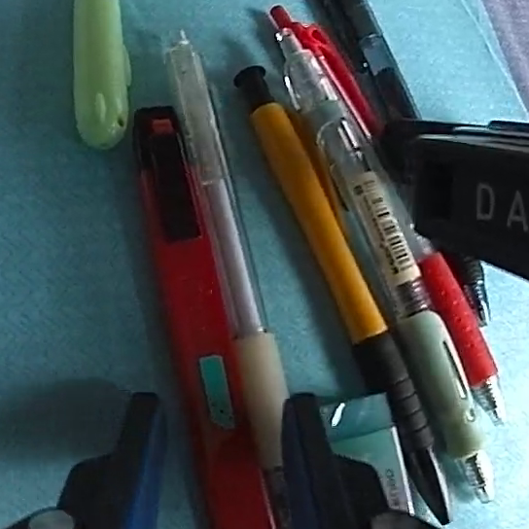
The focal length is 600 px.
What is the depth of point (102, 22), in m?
0.149
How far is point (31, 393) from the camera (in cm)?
12.5
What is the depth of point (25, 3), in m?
0.157
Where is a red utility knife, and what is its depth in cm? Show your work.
Position in the image: (229, 473)
Opposite edges: (174, 365), (234, 351)
Size in pixels = sqrt((234 - 174)^2 + (365 - 351)^2) = 62 px
Real size: about 1.4 cm
Distance = focal length * real size / size in pixels = 600 * 1.4 / 62 = 13.5 cm
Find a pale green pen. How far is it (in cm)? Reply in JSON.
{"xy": [100, 60], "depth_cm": 14.4}
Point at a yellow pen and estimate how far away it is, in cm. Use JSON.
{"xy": [375, 350], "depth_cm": 14.5}
